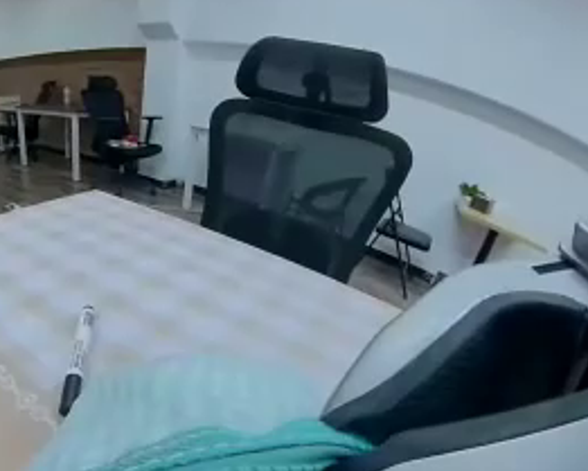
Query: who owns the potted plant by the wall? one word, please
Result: unknown
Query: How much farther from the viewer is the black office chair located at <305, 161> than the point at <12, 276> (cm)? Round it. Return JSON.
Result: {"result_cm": 59}
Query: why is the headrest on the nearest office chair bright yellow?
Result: it's not yellow, it's black
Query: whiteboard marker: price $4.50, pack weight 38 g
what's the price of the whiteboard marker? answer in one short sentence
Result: the whiteboard marker costs $4.50.
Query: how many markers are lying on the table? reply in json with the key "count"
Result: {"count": 1}
